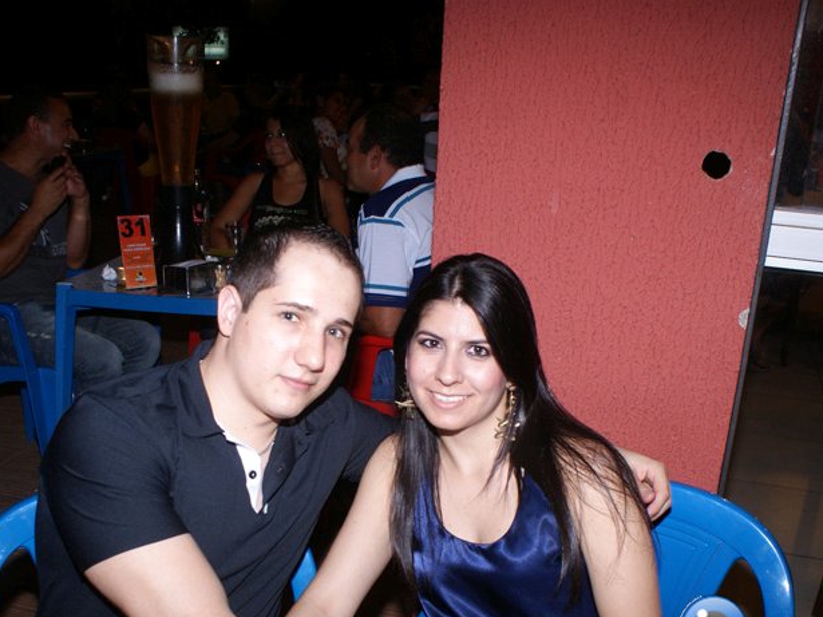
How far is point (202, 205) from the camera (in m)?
3.147
